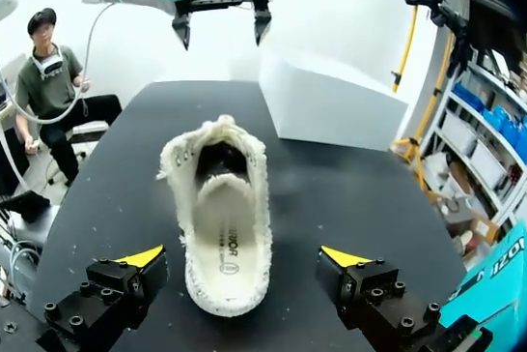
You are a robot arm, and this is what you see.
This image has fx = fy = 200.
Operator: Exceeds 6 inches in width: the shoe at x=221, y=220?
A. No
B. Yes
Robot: A
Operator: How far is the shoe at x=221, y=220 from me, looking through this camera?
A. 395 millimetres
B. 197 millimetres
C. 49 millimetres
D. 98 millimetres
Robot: B
